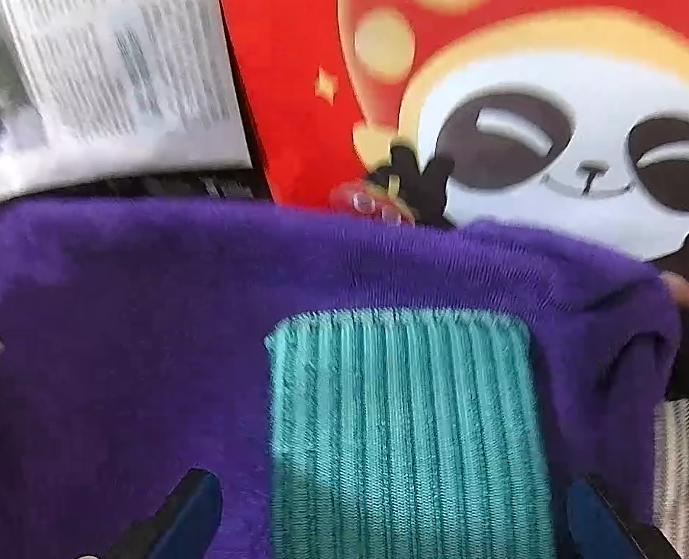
Where along the depth axis is point (682, 46), counting from the camera? No need to be exact. Spell it out. -> eight centimetres
Which is closer: point (152, 523), point (532, 531)? -> point (152, 523)
farther from camera: point (444, 255) than point (387, 478)? True or false? -> true
I want to know how far point (385, 230) is from the camera. No need to be exact. Spell it out. -> fifteen centimetres
